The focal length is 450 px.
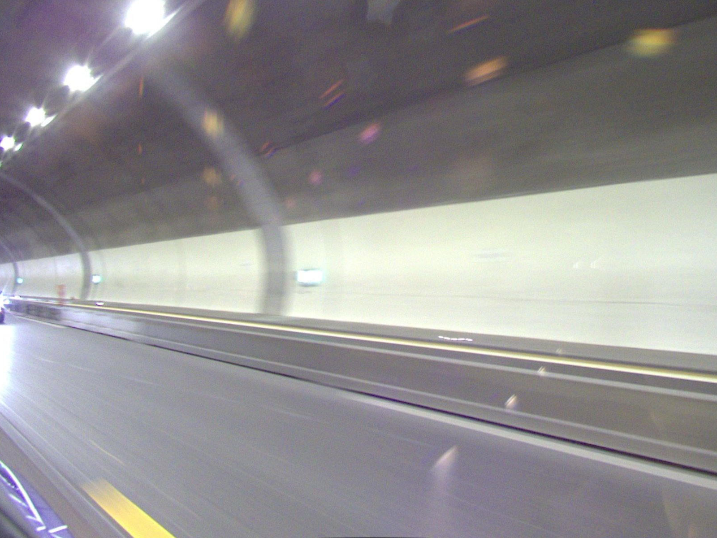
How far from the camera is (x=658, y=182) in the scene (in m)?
7.66

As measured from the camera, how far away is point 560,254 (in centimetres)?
905

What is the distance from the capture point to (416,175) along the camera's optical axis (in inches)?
428

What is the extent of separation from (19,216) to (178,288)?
2041 cm

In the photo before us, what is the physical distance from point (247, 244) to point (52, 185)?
1490 centimetres

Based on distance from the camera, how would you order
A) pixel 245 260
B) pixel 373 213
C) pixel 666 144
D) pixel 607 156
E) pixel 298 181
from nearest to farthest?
pixel 666 144 < pixel 607 156 < pixel 373 213 < pixel 298 181 < pixel 245 260

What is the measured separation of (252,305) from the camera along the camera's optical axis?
16335 millimetres

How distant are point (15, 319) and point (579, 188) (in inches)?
710

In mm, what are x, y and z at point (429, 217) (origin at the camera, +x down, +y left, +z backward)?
(-1255, -1771, -11084)

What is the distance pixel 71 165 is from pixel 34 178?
5.15 meters

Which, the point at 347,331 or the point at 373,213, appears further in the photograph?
the point at 373,213

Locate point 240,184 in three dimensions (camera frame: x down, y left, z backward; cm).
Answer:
(-279, 398, -1535)

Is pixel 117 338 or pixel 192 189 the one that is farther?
pixel 192 189

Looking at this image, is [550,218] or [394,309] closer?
[550,218]

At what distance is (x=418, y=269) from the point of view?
37.7ft

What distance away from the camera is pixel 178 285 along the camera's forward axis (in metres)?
20.7

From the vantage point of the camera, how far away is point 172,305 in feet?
67.5

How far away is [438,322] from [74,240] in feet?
91.1

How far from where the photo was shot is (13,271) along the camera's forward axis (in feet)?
144

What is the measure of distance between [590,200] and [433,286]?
4122 millimetres

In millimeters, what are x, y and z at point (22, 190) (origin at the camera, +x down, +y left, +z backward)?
(-4549, 19925, -27375)

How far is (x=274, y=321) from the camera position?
12958 mm

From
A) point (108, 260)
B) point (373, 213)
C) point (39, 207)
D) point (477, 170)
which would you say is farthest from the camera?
point (39, 207)
